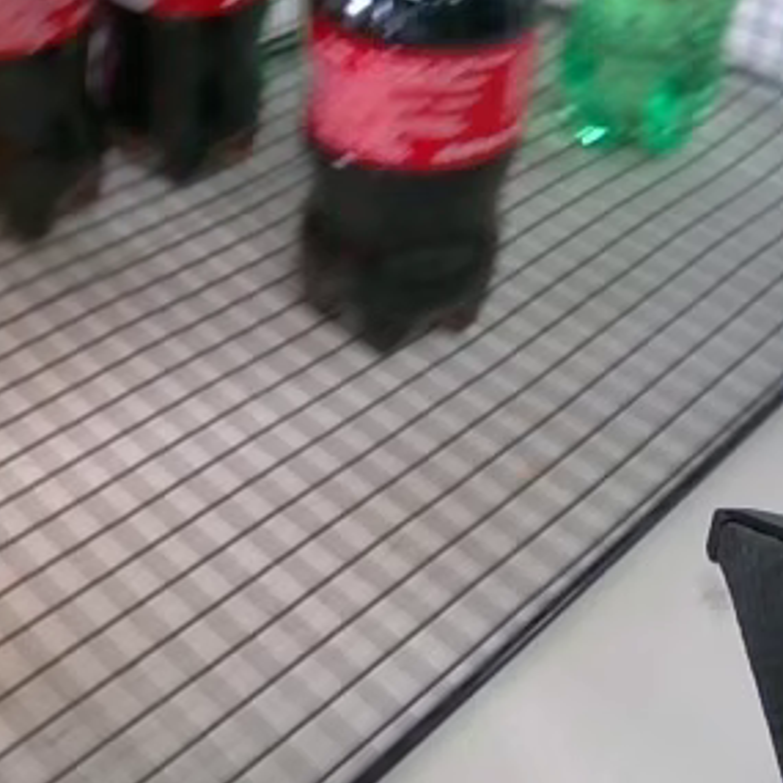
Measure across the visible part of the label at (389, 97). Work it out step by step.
Physical size ≈ 5.5 cm
Edge pixels: (311, 93), (525, 104)
Apparent size = √((525 − 311)² + (104 − 93)²) = 214 px
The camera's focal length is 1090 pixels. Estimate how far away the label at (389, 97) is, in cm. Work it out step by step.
Distance from the camera = focal length × physical size ÷ apparent size = 1090 × 5.5 ÷ 214 = 28.0 cm
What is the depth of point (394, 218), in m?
0.29
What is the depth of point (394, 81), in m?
0.26
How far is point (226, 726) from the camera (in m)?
0.24
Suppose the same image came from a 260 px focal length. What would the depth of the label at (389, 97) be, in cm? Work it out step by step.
Distance from the camera = focal length × physical size ÷ apparent size = 260 × 5.5 ÷ 214 = 6.7 cm
